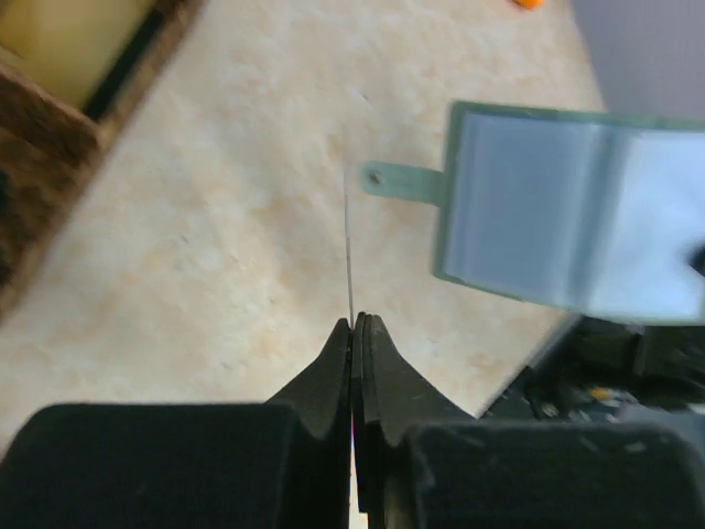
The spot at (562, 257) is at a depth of 24 cm.
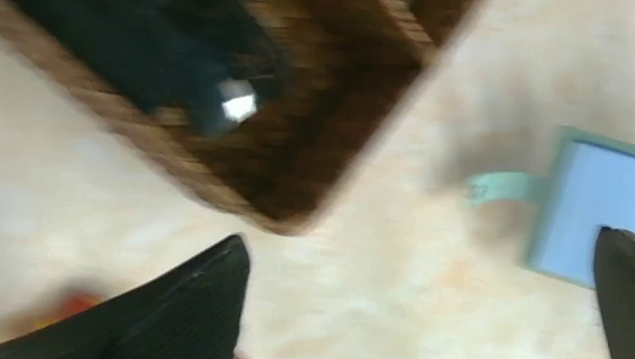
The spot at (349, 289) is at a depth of 36 cm.
